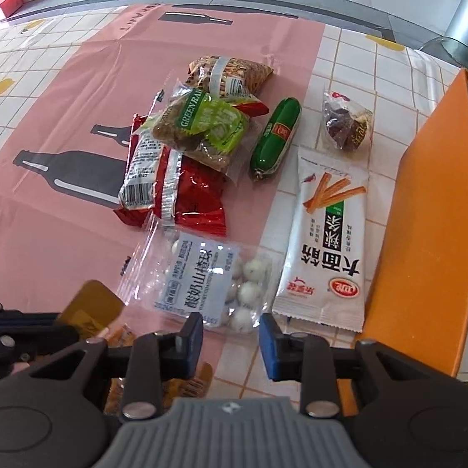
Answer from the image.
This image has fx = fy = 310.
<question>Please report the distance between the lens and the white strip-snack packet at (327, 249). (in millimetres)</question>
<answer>About 221 millimetres from the camera.</answer>
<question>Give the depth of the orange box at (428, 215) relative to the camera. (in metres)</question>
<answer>Estimated at 0.16 metres.</answer>
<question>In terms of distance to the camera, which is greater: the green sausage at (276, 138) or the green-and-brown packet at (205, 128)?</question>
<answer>My answer is the green sausage.</answer>
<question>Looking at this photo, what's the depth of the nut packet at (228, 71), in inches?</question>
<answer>The camera is 9 inches from the nut packet at (228, 71).</answer>
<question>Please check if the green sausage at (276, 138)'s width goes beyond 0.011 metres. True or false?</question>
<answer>true</answer>
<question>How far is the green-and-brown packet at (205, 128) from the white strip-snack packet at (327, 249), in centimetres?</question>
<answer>They're about 12 centimetres apart.</answer>
